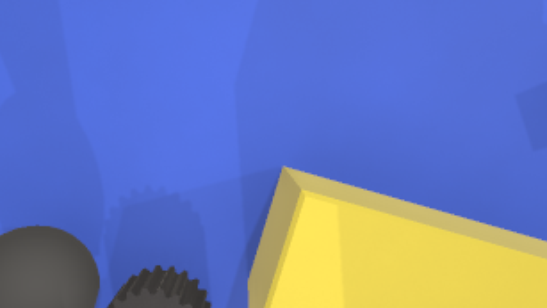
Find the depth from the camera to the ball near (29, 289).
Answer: Maybe 11.5 centimeters.
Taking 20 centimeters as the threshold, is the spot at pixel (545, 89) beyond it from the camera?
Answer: no
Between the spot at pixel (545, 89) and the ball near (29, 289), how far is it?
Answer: I'd say 18.9 centimeters.
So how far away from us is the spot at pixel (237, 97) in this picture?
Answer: The spot at pixel (237, 97) sits about 15.5 centimeters away.
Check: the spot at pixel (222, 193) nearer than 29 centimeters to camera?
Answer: yes
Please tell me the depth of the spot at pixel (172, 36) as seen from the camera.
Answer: Estimated at 15.1 centimeters.
